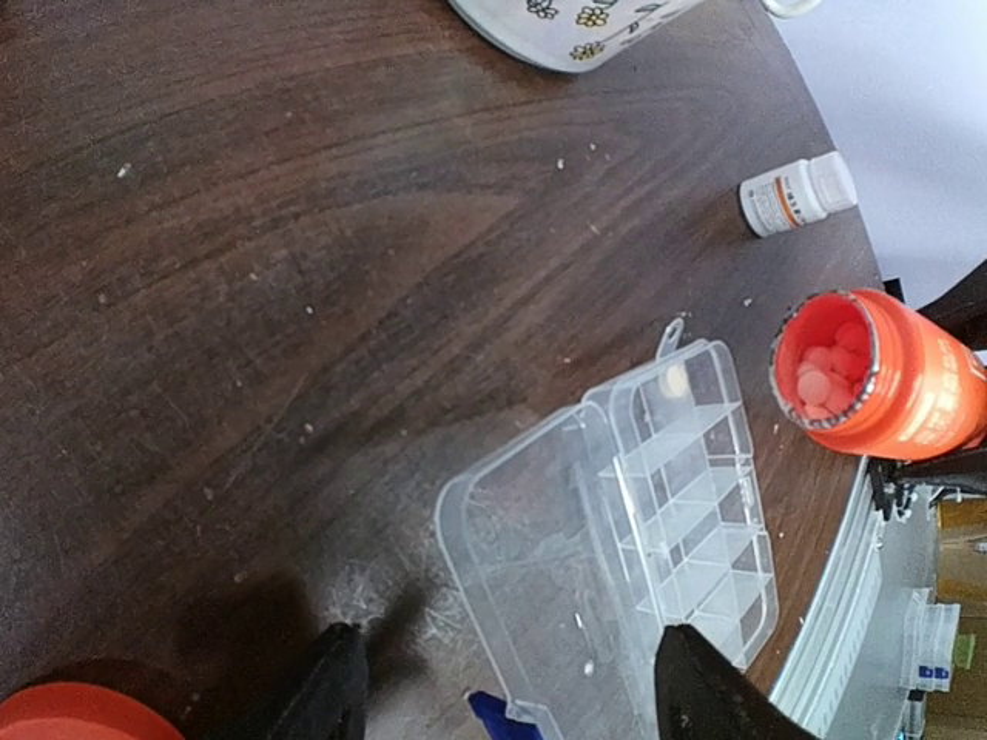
If I poke the small white bottle at (793, 196) on its left side, will it slide toward the centre of the photo? Return JSON.

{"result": "no"}

Dragging both straight at the camera, does the orange bottle at (916, 401) reach it after the small white bottle at (793, 196)? Return JSON.

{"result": "no"}

Is the left half of the image free of the pill at (813, 389)? Return JSON.

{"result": "yes"}

Suppose one were moved onto the camera's line of sight to the other, both keeping their distances. Which of the orange bottle at (916, 401) or the small white bottle at (793, 196) would do the blocking? Return JSON.

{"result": "the orange bottle"}

